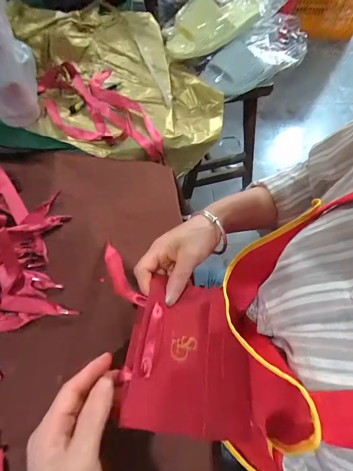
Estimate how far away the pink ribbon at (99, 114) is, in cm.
51.0
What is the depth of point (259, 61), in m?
0.611
